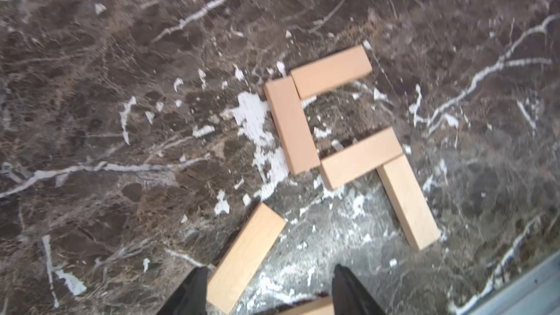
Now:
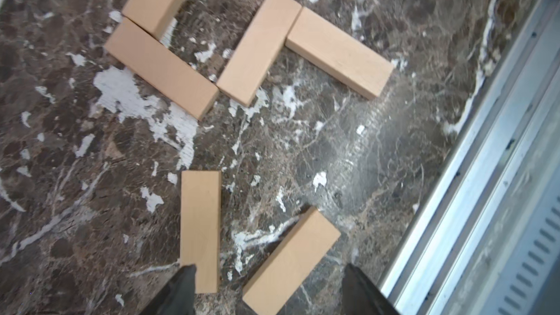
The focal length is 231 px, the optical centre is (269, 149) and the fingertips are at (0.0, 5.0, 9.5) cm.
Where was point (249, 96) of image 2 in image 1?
[337, 185]
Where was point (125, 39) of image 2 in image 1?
[281, 87]
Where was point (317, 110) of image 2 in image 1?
[371, 226]
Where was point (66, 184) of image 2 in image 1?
[171, 148]
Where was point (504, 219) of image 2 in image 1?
out of view
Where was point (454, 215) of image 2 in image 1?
out of view
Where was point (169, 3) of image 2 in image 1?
[322, 88]
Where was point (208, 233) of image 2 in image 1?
[251, 263]
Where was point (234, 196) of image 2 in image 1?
[280, 246]
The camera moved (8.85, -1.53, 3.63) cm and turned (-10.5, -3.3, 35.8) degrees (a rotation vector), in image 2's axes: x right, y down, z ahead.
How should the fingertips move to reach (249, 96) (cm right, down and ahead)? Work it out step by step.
Match in image 1: (337, 185)
Lens distortion: small
Without the rotation = (337, 185) rotated by (10.5, 3.3, -35.8) degrees = (347, 94)
Shift in x = 347 - 249 = 98 px
Pixels from centre = 347 - 269 = 78 px
Depth = (focal length × move right - pixels from centre × move ahead) / shift = (231 × 8.85 - 78 × 3.63) / 98 = (2044.35 - 283.14) / 98 = 1761.21 / 98 = 18.0 cm
Right of the camera ≈ -1.5 cm
Down from the camera ≈ -3.9 cm
From the fingertips = (right, down, depth) - fingertips = (-1.5, -3.9, 18.0) - (0.0, 5.0, 9.5) = (-1.5, -8.9, 8.5) cm
Would closing now pinch that exact spot? no
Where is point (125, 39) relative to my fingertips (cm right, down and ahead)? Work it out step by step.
Match in image 1: (281, 87)
Lens distortion: small
Without the rotation = (281, 87) rotated by (10.5, 3.3, -35.8) degrees = (240, 43)
Shift in x = 240 - 125 = 115 px
Pixels from centre = 240 - 269 = -29 px
Depth = (focal length × move right - pixels from centre × move ahead) / shift = (231 × 8.85 - (-29) × 3.63) / 115 = (2044.35 - (-105.27)) / 115 = 2149.62 / 115 = 18.7 cm
Right of the camera ≈ -11.7 cm
Down from the camera ≈ -8.3 cm
From the fingertips = (right, down, depth) - fingertips = (-11.7, -8.3, 18.7) - (0.0, 5.0, 9.5) = (-11.7, -13.3, 9.2) cm
Would closing now pinch that exact spot? no
